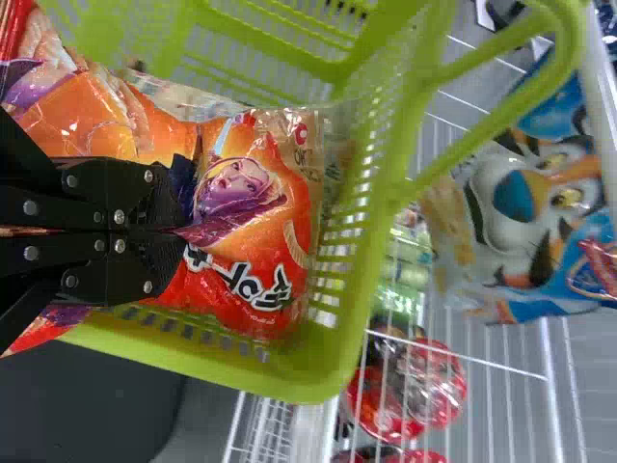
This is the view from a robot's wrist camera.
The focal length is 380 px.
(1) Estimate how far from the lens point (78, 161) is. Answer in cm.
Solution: 11.4cm
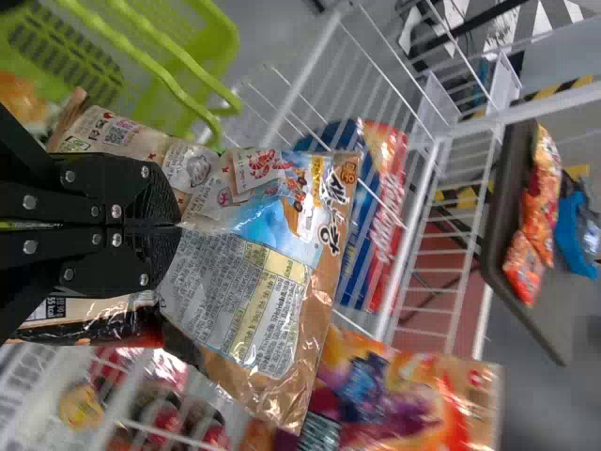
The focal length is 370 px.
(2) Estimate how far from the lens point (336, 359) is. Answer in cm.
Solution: 33.4cm
